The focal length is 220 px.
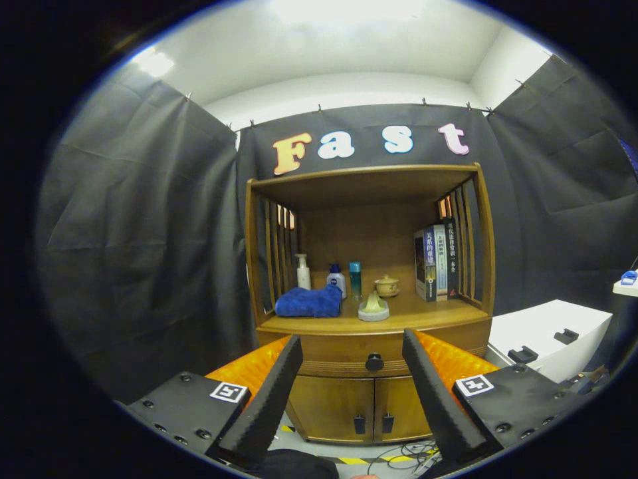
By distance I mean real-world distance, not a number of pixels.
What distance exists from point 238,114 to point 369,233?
6.772ft

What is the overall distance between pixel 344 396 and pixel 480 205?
2.176ft

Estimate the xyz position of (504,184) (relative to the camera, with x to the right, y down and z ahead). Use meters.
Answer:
(1.369, -0.506, 1.143)

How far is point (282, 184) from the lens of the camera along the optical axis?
56.7 cm

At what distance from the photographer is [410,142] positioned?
1.396 m

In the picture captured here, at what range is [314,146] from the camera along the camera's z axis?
1.579 meters

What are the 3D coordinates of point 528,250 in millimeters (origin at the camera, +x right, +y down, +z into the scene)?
(1429, 67, 973)

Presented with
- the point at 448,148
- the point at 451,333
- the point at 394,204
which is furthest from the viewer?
the point at 448,148

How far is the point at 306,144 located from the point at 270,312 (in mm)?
1506

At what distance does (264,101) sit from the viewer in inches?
69.82

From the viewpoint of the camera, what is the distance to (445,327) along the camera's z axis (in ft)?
1.265

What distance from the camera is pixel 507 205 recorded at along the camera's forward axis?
111.5 centimetres

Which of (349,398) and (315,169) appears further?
(315,169)

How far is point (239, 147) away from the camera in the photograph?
1697 mm

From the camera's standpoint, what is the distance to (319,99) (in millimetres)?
1645

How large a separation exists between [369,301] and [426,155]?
1.378 metres

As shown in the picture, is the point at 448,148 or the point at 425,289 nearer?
the point at 425,289

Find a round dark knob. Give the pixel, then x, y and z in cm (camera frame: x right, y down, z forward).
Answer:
(374, 362), at (11.2, 31.0, 39.3)
